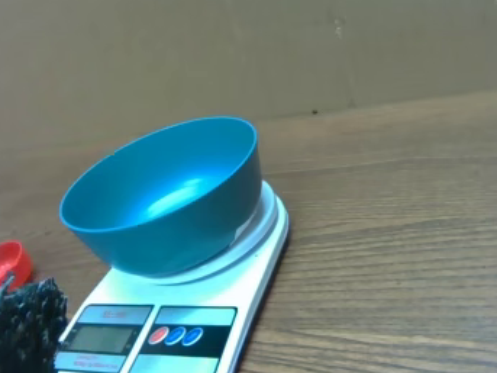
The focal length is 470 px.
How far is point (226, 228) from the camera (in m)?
0.35
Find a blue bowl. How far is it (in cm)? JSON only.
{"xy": [176, 171], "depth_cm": 46.6}
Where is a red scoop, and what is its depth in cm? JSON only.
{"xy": [5, 259], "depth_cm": 49.1}
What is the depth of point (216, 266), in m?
0.36
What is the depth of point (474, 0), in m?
0.54
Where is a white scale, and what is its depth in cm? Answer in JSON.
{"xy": [157, 333], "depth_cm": 33.7}
